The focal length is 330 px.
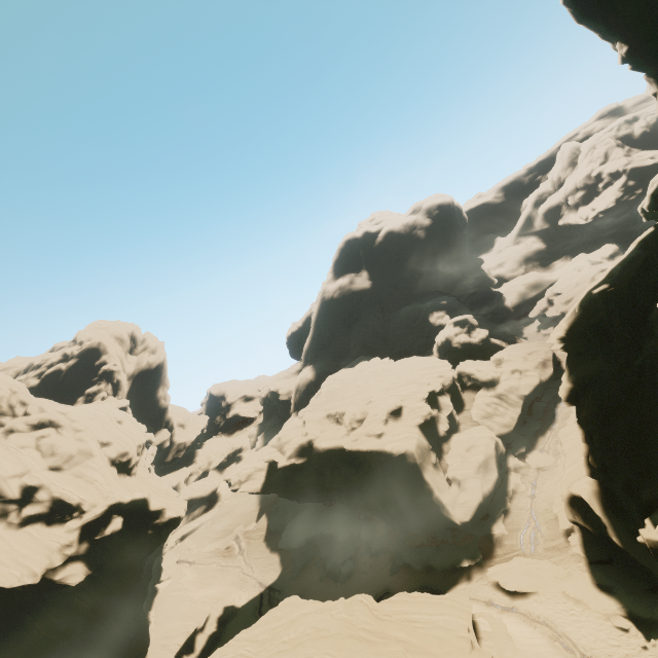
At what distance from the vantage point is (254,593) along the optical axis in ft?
162

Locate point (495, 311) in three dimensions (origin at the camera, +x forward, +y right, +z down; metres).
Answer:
(63.72, 32.16, -3.48)

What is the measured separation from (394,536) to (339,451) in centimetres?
1092

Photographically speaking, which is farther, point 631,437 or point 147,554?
point 147,554

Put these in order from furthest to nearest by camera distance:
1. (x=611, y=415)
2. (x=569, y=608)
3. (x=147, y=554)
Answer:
(x=147, y=554)
(x=569, y=608)
(x=611, y=415)

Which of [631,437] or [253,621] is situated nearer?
[631,437]

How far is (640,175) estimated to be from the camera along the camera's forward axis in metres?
56.2

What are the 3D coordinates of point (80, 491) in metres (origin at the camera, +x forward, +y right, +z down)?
(38.78, -29.27, 19.21)

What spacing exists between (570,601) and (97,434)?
181ft

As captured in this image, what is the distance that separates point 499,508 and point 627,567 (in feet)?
35.0

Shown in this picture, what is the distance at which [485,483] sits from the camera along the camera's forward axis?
33781 millimetres

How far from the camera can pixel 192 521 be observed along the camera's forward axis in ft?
229

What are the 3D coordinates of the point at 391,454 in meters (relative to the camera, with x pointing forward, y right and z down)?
(37.19, 7.03, 14.24)

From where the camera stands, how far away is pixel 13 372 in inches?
2653

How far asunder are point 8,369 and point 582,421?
95.6 metres

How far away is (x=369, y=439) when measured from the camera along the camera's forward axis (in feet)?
133

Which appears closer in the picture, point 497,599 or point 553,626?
point 553,626

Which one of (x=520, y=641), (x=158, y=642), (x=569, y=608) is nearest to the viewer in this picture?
(x=520, y=641)

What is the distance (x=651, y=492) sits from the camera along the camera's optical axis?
17844 millimetres

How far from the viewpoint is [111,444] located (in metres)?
47.4

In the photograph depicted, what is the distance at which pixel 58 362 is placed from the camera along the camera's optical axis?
62062 mm

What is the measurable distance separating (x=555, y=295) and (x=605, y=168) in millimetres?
29224

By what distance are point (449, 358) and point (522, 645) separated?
3835cm
